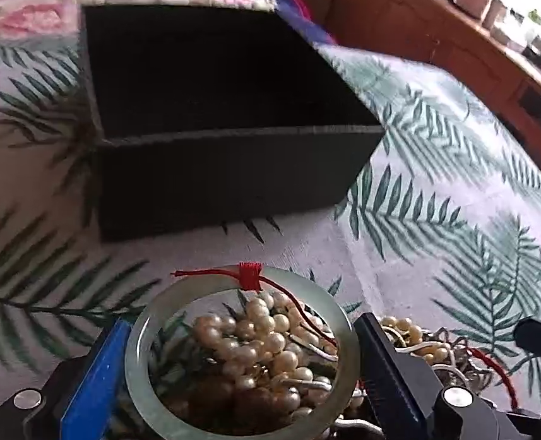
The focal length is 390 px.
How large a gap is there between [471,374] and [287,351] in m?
0.084

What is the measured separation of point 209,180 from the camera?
0.492 ft

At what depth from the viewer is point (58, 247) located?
0.147 m

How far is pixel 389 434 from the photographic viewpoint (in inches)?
3.15

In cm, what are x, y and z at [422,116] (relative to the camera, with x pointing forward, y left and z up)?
(33.1, -14.1, 9.5)

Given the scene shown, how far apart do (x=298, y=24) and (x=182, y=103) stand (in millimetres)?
1119

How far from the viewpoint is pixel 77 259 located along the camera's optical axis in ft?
0.483

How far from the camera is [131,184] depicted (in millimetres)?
132

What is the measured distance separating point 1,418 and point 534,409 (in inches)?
9.68

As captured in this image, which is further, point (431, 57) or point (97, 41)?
point (431, 57)

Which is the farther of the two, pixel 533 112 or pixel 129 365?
pixel 533 112

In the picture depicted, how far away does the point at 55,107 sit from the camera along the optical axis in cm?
19.9

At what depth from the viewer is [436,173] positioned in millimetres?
276

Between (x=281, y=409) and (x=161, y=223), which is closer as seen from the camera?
(x=281, y=409)

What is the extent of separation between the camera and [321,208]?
0.210 metres

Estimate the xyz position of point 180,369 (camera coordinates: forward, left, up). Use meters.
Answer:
(0.134, 0.033, -0.056)

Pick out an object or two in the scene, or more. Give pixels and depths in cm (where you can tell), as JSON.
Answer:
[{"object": "wooden sideboard", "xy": [465, 45], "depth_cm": 121.1}, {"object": "pale green jade bangle", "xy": [244, 439]}, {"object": "open black box", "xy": [225, 120]}]

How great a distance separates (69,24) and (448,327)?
40.72 inches
